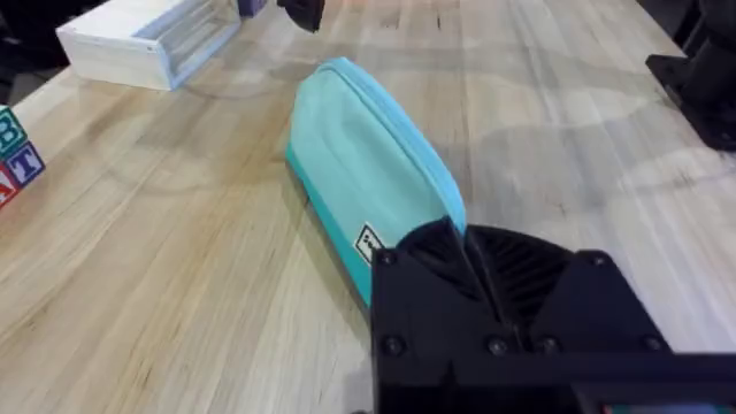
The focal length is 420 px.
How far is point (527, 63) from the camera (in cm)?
60.1
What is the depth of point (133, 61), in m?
0.437
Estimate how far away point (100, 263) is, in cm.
28.9
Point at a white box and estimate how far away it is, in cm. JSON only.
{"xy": [142, 41], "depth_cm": 42.0}
